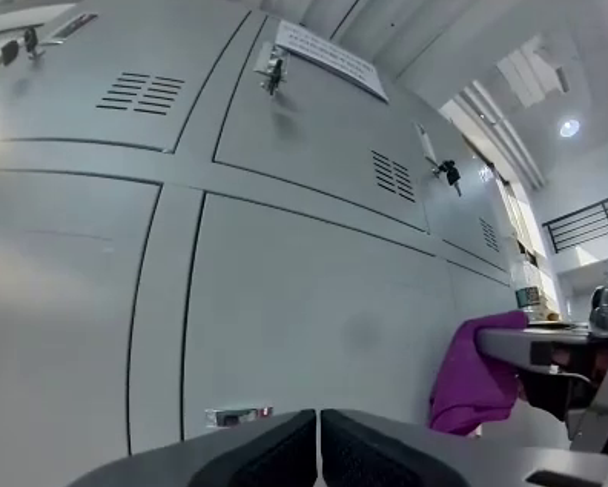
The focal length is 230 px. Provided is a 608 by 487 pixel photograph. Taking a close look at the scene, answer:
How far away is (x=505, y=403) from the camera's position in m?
0.126

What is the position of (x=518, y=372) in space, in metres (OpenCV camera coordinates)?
(0.194, 0.104, 0.138)

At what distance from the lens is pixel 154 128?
17.3 cm

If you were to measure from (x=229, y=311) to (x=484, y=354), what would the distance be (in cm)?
22.0

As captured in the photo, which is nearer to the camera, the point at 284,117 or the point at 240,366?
the point at 240,366

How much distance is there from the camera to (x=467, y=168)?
0.494 m

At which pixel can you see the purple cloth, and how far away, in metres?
(478, 367), 0.155 metres

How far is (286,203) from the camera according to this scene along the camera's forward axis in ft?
0.646

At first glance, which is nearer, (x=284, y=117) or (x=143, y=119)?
(x=143, y=119)

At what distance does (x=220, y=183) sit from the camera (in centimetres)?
17.7

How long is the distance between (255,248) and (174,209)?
0.207 feet

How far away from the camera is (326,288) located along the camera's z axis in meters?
0.180

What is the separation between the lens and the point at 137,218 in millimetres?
139

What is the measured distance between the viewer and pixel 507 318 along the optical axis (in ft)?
0.543

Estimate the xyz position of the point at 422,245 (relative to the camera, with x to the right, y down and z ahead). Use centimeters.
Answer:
(14.4, -0.2, 26.5)

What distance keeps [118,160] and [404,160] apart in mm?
339

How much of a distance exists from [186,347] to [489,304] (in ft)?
1.356

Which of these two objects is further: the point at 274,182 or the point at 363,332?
the point at 274,182
